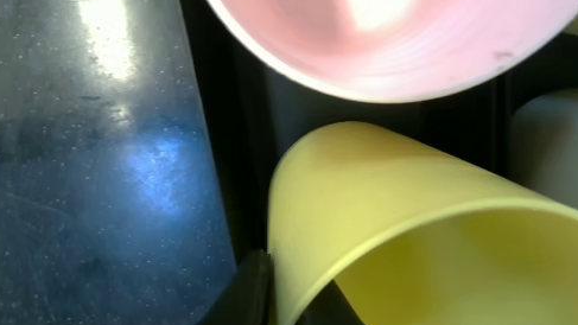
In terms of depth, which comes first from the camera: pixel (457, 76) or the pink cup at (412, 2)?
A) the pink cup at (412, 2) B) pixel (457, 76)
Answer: B)
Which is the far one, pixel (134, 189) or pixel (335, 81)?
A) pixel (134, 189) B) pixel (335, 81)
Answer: A)
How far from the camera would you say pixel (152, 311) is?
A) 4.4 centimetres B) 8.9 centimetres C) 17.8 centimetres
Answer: C)
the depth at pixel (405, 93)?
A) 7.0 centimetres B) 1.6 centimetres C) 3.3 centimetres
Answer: A)
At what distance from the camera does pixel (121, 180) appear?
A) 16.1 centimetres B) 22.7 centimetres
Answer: A)
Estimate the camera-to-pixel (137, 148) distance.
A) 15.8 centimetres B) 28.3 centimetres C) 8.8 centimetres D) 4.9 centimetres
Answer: A)
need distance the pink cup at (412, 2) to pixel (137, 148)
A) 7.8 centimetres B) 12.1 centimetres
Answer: B)
